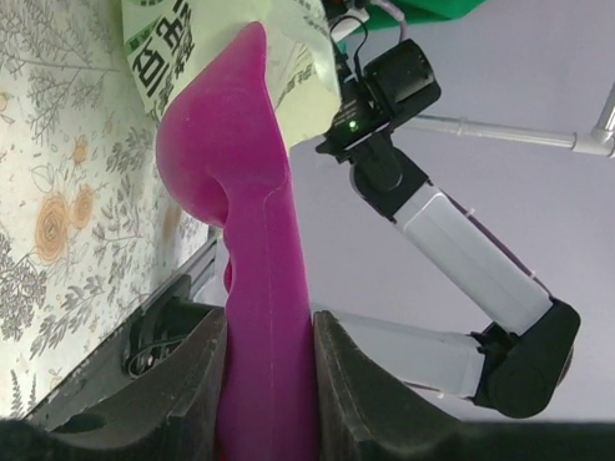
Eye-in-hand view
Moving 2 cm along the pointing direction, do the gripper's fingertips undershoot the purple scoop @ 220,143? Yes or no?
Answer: Yes.
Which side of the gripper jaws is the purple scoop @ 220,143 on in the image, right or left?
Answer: left
